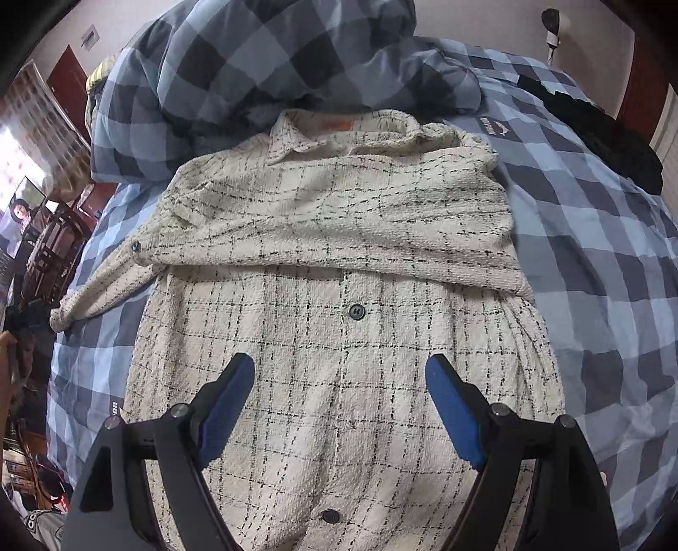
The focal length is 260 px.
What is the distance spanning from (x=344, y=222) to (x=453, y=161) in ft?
0.502

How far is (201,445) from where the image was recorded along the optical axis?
61mm

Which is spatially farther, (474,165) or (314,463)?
(474,165)

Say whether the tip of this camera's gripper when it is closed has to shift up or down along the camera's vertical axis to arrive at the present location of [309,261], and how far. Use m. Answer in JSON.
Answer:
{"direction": "up", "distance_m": 0.062}

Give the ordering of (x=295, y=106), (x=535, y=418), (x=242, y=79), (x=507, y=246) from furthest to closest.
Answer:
(x=295, y=106)
(x=242, y=79)
(x=507, y=246)
(x=535, y=418)

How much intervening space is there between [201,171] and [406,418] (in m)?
0.443

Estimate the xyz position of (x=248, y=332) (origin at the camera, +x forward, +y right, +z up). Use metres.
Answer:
(0.238, -0.088, -0.041)

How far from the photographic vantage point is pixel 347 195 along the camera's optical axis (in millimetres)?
281

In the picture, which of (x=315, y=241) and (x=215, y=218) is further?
(x=215, y=218)

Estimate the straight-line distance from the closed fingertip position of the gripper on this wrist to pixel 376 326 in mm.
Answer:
93

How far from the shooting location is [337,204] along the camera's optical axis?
0.900 ft

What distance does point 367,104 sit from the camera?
0.322 metres

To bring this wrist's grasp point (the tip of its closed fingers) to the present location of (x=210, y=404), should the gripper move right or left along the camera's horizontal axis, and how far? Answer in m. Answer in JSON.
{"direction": "left", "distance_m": 0.045}

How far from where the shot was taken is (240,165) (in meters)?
0.356

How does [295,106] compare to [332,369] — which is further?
[295,106]

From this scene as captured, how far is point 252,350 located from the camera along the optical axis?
0.230 meters

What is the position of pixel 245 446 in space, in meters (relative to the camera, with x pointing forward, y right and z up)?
(0.198, -0.087, -0.144)

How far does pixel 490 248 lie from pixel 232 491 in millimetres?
324

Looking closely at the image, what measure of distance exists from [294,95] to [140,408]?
0.503 metres

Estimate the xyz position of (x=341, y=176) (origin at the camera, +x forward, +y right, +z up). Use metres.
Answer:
(0.286, 0.002, 0.132)

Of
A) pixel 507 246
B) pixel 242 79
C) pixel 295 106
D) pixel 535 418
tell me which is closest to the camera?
pixel 535 418

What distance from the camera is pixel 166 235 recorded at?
27.0 cm

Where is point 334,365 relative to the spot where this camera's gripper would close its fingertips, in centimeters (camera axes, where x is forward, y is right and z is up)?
(8.8, -0.6, -2.9)

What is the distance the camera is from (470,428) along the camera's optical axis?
2.72 inches

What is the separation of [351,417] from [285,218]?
0.186 metres

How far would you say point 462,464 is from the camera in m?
0.157

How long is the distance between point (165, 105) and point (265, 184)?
264mm
